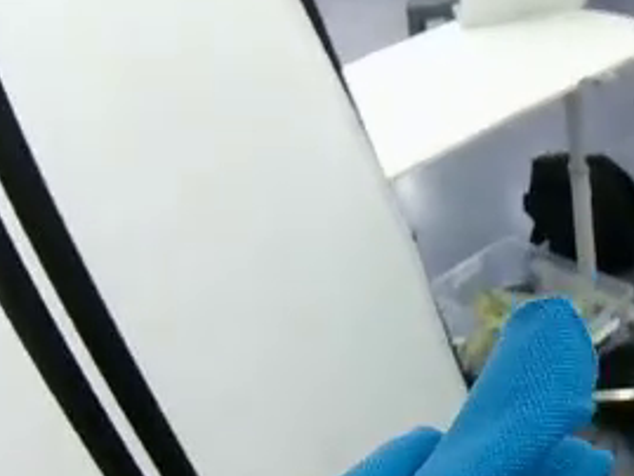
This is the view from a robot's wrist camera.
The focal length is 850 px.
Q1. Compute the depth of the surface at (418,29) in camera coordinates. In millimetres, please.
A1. 4222

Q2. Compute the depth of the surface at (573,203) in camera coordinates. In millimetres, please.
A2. 2338

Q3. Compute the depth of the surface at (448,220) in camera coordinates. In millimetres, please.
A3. 3028

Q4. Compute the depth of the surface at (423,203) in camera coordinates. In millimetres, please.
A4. 3183

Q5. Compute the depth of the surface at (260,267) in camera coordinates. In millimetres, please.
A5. 1112

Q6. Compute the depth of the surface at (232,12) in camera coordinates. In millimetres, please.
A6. 1027

